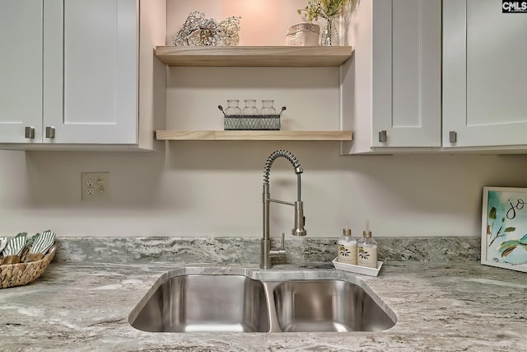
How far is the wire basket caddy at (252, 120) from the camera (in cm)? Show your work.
Endpoints: (218, 108), (286, 109)
True size ~ 28.5 cm
Size in pixels = sqrt((286 - 218)**2 + (109 - 108)**2) = 68 px
Focal length ~ 330 px
Depth = focal length * true size / size in pixels = 330 * 28.5 / 68 = 138.3 cm
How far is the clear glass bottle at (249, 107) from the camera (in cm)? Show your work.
Endpoints: (241, 110), (258, 110)
True size ~ 7.1 cm
Size in pixels = 258 - 241 = 17 px
Depth = focal length * true size / size in pixels = 330 * 7.1 / 17 = 137.8 cm
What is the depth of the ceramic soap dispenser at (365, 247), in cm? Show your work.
Endpoints: (367, 220), (367, 267)
True size ~ 18.7 cm
Size in pixels = 267 - 220 = 47 px
Depth = focal length * true size / size in pixels = 330 * 18.7 / 47 = 131.3 cm
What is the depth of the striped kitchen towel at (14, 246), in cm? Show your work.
Endpoints: (26, 232), (3, 257)
True size ~ 13.2 cm
Size in pixels = sqrt((26 - 3)**2 + (257 - 232)**2) = 34 px
Depth = focal length * true size / size in pixels = 330 * 13.2 / 34 = 128.1 cm
